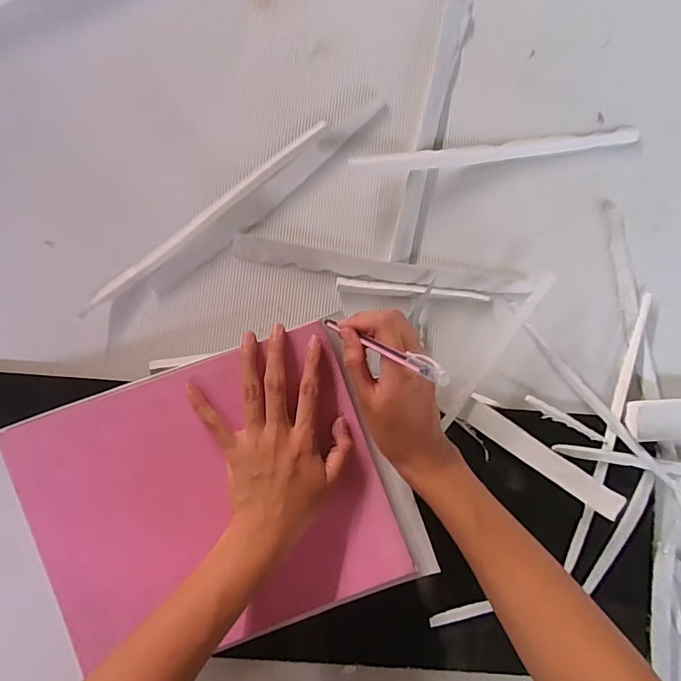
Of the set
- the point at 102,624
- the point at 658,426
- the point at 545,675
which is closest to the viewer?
the point at 545,675

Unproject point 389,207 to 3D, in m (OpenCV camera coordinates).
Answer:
(0.042, -0.118, 0.436)

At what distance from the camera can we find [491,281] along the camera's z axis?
44.5cm

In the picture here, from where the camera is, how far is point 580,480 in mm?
390

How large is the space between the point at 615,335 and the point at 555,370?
0.216ft

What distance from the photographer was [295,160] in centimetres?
43.3

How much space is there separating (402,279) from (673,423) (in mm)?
259

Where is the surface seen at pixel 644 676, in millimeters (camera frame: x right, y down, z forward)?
(175, 196, 278)

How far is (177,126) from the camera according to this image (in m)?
0.449

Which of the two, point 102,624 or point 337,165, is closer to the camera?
point 102,624

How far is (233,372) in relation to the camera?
370 millimetres

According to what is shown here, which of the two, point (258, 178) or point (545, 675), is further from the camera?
point (258, 178)

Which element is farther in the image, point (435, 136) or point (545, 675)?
point (435, 136)

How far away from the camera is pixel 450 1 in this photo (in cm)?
45.6

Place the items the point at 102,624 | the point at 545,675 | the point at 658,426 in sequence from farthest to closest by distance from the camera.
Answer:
the point at 658,426 > the point at 102,624 > the point at 545,675

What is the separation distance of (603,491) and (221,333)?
34.5cm

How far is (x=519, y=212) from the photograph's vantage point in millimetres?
460

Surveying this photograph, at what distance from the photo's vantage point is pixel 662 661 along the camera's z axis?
0.410 metres

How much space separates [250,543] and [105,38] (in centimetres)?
45.6

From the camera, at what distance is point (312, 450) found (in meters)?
0.355

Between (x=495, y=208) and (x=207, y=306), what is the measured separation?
11.04 inches

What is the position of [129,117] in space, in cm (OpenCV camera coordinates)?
(-19.9, -20.8, 43.9)

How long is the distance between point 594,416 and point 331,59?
39.8 cm
